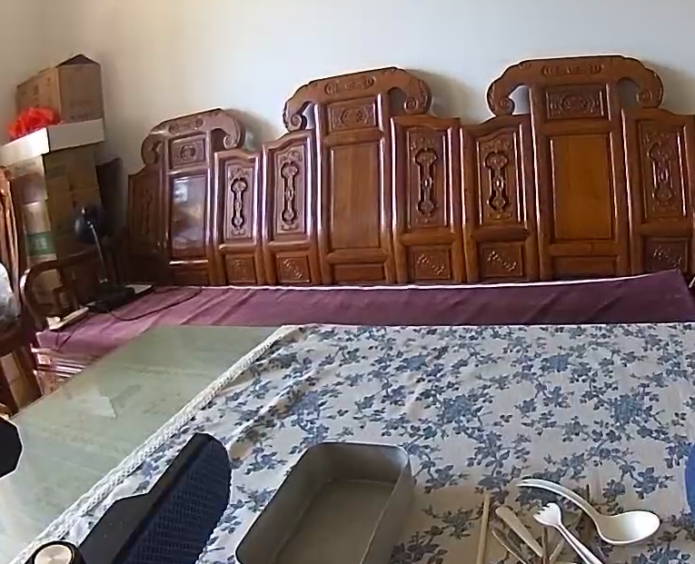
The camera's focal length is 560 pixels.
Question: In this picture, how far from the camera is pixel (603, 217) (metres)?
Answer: 1.46 m

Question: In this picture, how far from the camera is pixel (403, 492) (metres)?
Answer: 0.54 m

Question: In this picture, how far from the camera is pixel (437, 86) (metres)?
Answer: 1.68 m

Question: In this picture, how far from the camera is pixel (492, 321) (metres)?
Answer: 1.30 m

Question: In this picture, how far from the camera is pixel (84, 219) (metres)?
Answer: 1.98 m

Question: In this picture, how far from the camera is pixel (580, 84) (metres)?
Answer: 1.45 m

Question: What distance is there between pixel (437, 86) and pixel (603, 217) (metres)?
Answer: 0.66 m

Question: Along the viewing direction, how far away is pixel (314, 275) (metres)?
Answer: 1.88 m

